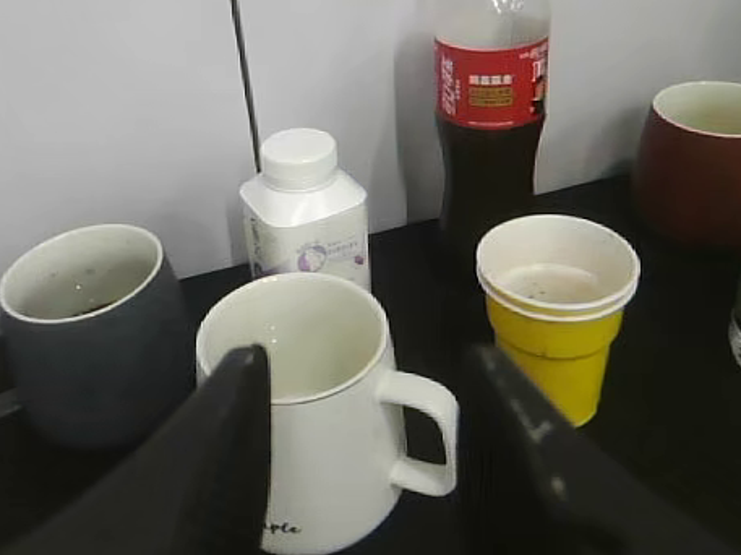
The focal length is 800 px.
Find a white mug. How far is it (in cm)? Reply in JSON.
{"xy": [310, 422], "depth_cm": 29.3}
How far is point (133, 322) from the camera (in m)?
0.350
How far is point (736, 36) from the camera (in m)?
0.558
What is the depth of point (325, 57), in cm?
46.2
